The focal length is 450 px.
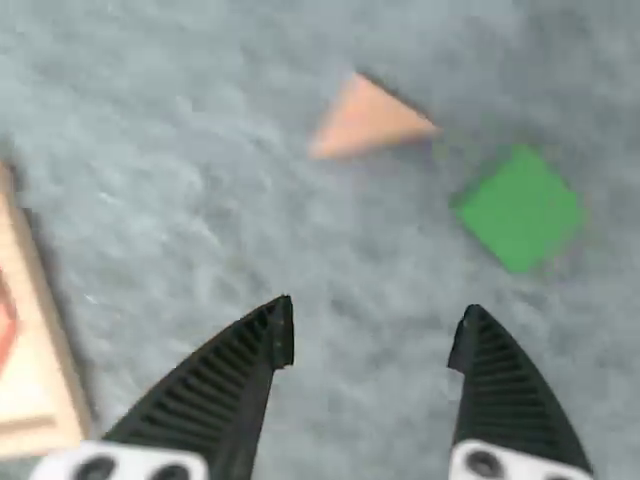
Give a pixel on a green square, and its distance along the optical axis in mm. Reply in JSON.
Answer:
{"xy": [518, 207], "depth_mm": 172}

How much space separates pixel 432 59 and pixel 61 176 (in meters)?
0.149

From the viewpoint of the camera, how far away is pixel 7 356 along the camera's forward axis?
0.624 feet

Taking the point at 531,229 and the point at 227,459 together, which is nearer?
the point at 227,459

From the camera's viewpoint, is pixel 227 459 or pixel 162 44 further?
pixel 162 44

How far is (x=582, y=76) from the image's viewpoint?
0.561ft

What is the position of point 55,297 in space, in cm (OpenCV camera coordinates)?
(-11.3, 2.3, 18.6)

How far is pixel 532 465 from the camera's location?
75mm

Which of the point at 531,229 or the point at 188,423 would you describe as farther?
the point at 531,229

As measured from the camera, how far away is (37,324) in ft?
0.599

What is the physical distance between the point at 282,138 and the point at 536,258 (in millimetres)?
109

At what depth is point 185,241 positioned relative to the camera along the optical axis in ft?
0.595

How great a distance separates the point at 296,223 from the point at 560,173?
106 millimetres

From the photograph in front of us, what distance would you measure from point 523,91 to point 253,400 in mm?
148

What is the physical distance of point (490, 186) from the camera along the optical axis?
171 millimetres

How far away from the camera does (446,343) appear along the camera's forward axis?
0.192m

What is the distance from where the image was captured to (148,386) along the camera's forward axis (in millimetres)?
194

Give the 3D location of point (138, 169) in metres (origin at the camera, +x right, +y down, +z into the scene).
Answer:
(-0.074, -0.028, 0.176)
